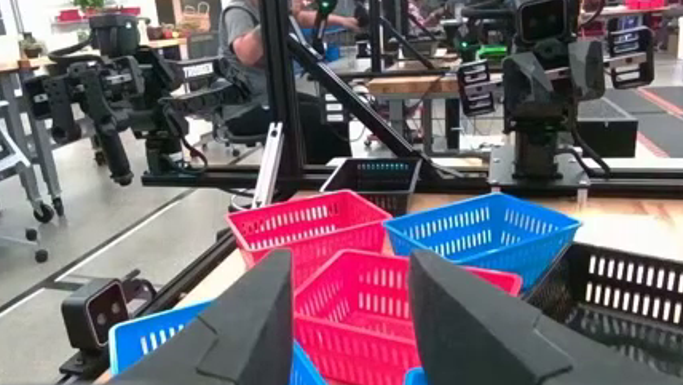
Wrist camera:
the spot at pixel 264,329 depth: 7.1 cm
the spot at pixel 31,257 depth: 235.0 cm
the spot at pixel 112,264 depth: 220.7 cm
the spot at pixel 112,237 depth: 252.4 cm
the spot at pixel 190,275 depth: 55.9 cm
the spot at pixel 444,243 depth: 55.2 cm
